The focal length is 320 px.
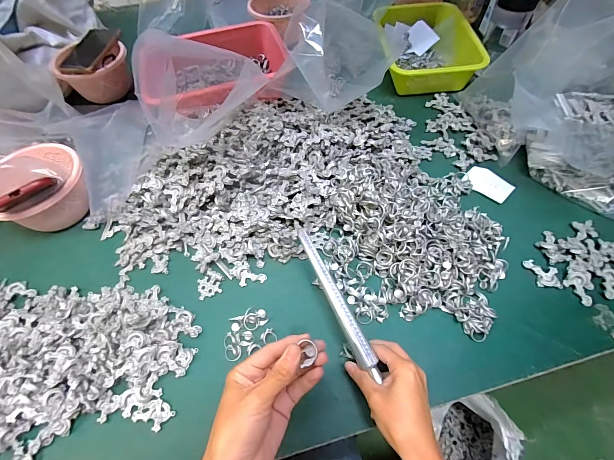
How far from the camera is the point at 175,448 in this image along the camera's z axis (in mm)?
362

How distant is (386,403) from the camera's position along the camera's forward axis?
32.0cm

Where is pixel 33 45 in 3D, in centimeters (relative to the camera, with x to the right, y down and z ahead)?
(-56.9, -38.4, 64.7)

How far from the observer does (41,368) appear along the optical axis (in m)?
0.38

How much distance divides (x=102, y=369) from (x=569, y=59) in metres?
0.82

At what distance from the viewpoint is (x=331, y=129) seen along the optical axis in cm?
54.8

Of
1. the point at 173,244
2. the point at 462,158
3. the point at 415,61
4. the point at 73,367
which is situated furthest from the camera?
the point at 415,61

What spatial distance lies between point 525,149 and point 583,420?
968 millimetres

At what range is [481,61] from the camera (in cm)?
63.5

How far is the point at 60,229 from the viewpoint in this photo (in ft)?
1.70

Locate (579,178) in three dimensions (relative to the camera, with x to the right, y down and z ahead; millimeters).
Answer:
(438, -83, 516)

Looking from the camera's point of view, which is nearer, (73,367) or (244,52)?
(73,367)

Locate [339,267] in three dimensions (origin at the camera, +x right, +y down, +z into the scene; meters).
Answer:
(0.047, 0.054, 0.464)

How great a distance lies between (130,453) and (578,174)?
0.74m

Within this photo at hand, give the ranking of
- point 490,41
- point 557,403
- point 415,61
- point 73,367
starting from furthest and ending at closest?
point 557,403, point 415,61, point 490,41, point 73,367

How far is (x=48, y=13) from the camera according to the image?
0.69m

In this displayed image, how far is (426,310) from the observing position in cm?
42.7

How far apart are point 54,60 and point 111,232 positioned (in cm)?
42.8

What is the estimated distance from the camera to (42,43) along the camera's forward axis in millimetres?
659

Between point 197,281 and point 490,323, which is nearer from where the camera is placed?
point 490,323

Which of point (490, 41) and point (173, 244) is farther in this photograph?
point (490, 41)

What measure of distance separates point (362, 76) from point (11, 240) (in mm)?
743

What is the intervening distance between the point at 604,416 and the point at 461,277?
103.5 centimetres
